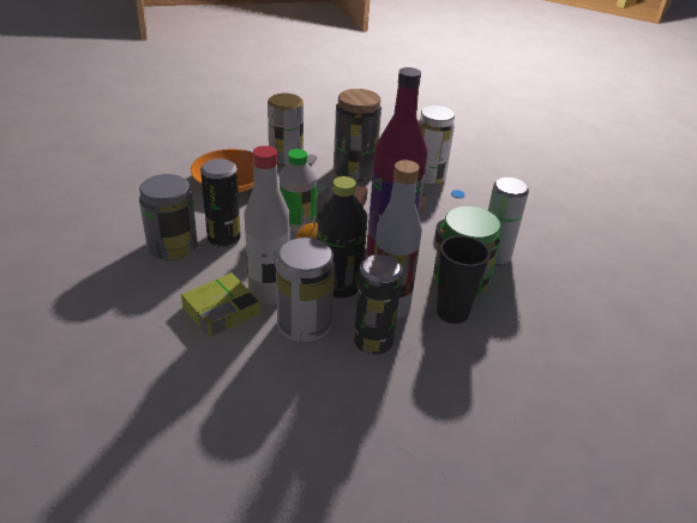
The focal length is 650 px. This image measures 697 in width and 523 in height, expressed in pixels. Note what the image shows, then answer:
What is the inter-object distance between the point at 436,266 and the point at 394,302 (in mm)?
183

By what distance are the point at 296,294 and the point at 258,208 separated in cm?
12.4

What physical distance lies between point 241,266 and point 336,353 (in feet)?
0.745

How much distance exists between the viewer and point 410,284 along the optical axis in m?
0.897

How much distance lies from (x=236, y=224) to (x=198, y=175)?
19.7cm

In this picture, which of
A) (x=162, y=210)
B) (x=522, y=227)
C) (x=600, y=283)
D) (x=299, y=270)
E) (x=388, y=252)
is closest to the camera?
(x=299, y=270)

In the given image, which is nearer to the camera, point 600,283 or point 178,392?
point 178,392

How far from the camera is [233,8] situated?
6.386 feet

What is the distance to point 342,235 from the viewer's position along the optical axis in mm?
883

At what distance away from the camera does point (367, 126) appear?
1.137 metres

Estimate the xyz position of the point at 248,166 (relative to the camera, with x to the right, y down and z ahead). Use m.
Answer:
(-0.185, -0.177, 1.209)

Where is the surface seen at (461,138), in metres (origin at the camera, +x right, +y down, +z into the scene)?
(0.237, -0.259, 1.368)

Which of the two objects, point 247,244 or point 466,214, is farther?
point 466,214

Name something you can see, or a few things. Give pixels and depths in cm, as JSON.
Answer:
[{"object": "can", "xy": [508, 214], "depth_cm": 97.0}, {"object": "bottle", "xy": [265, 226], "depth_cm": 84.9}]

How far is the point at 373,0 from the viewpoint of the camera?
2086mm

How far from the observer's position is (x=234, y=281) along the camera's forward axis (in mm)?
932

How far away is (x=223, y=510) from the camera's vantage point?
0.684m

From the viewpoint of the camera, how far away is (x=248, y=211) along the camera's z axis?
2.801 feet
